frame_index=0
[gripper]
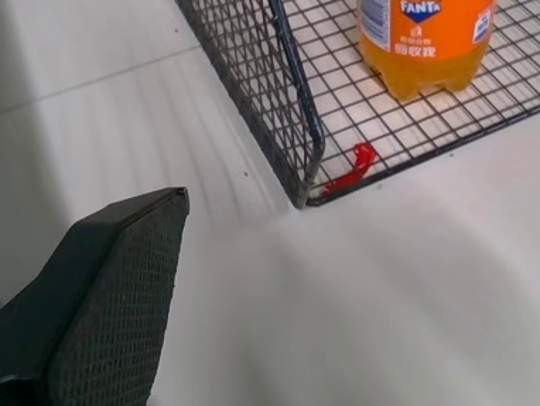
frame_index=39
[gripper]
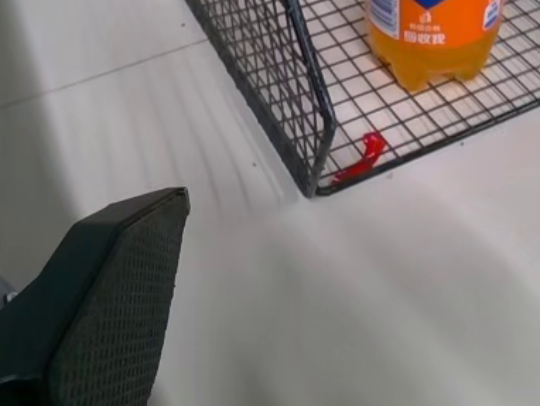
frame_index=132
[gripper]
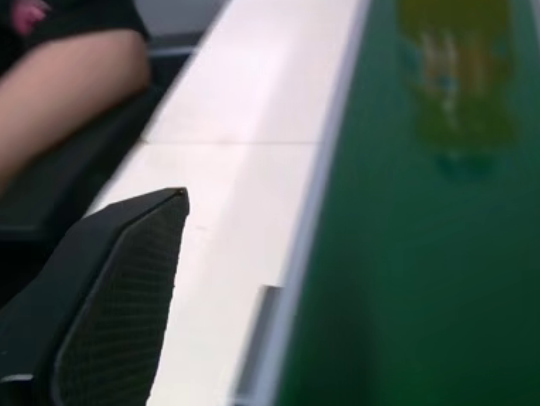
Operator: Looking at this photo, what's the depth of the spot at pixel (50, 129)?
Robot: 51.9 centimeters
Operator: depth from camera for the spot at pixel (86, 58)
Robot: 53.5 centimeters
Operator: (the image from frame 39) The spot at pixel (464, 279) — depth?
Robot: 20.8 centimeters
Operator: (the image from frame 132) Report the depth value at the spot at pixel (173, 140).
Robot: 38.3 centimeters
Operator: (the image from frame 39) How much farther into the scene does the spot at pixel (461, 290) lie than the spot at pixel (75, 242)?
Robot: 12.7 centimeters
